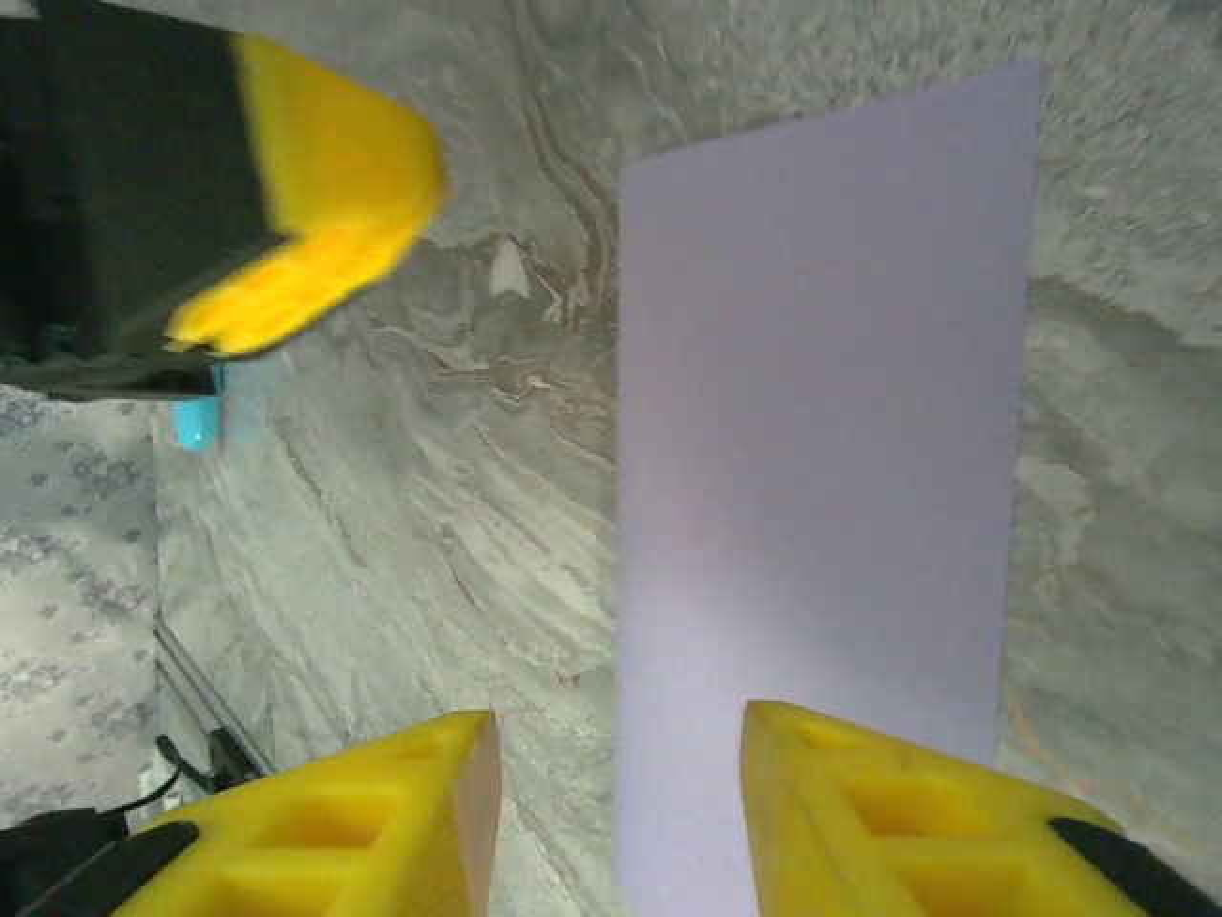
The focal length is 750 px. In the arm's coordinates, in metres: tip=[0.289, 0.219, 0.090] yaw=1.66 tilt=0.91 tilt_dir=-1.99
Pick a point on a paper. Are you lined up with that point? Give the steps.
Paper: pixel (825, 268)
Where the gripper would land if it went straight down: (916, 623)
Error right in the picture ≈ -0.018 m
Error up in the picture ≈ 0.071 m
Picture right, in the arm's axes = (cos(yaw), sin(yaw)) = (cos(1.66), sin(1.66)) = (-0.089, 0.996)
Picture up, in the arm's axes = (-sin(yaw), cos(yaw)) = (-0.996, -0.089)
Move = error right × picture right + error up × picture up = -0.018 × (-0.089, 0.996) + 0.071 × (-0.996, -0.089) = (-0.069, -0.024) m
Target = tip + move = (0.289, 0.219) + (-0.069, -0.024) = (0.220, 0.195) m
Distance to move = √((-0.069)² + (-0.024)²) = 0.073 m
Lined up (within 0.02 m)? 0.073 ≥ 0.02, so no
